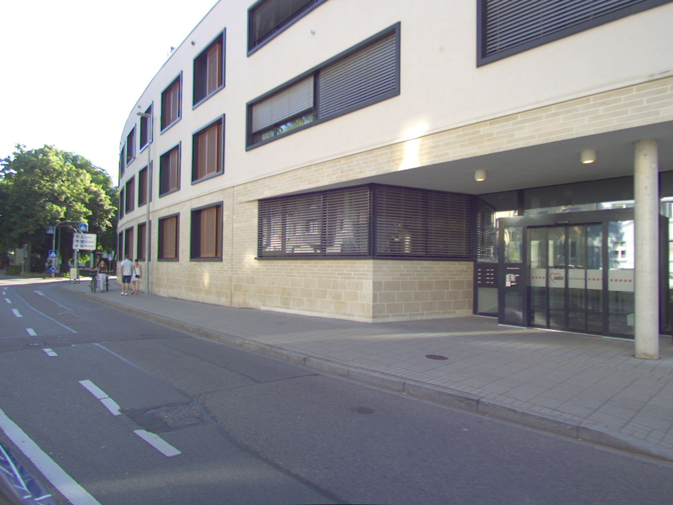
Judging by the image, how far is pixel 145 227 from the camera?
68.1 feet

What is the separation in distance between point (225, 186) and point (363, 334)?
293 inches

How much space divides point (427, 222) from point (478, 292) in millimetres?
2383

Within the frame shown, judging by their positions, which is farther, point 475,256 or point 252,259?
point 252,259

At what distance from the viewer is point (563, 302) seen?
352 inches

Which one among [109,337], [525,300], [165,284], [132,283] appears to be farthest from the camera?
[132,283]

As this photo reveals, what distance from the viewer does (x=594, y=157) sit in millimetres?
6596

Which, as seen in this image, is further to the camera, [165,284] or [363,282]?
[165,284]

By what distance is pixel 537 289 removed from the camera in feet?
30.4

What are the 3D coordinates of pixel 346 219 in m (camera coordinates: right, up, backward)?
(0.27, 0.86, -11.26)

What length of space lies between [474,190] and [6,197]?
6177 cm

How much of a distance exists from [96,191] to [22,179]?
19.5 m

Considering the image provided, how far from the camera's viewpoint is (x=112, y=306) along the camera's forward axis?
2038 cm

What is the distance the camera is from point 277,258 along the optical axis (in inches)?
489

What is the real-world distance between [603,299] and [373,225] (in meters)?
5.07

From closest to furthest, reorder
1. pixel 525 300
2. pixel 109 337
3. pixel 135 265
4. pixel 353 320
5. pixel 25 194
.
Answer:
pixel 525 300 → pixel 353 320 → pixel 109 337 → pixel 135 265 → pixel 25 194

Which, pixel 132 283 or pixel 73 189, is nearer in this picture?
pixel 132 283

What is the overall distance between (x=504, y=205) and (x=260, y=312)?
7.59 m

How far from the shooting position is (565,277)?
1088cm

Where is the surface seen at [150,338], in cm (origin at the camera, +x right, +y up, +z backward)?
(-502, -227, -1142)

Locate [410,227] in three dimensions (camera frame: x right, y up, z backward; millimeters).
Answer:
(1897, 632, -10756)

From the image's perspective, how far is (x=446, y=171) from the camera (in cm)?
788

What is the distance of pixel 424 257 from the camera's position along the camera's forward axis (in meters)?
11.0
